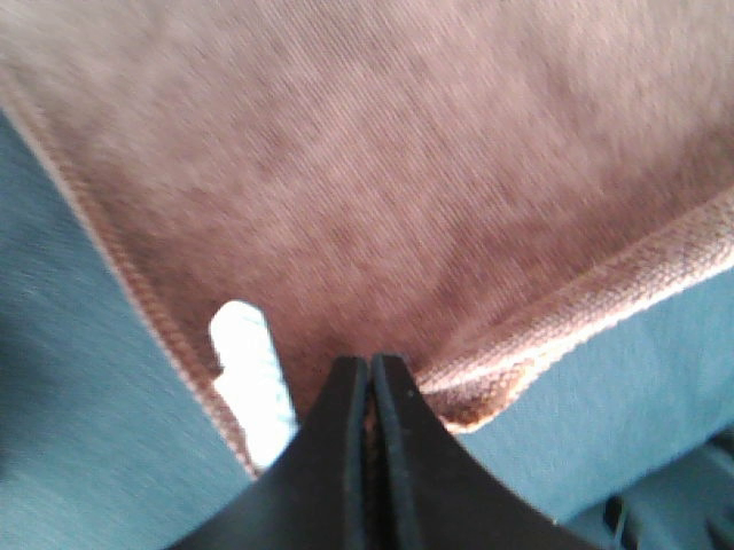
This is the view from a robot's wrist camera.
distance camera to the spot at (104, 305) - 7.8 inches.
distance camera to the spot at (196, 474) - 9.4 inches.
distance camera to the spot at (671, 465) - 11.7 inches.
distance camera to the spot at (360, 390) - 3.9 inches.
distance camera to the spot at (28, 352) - 7.9 inches.
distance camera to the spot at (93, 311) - 7.8 inches.
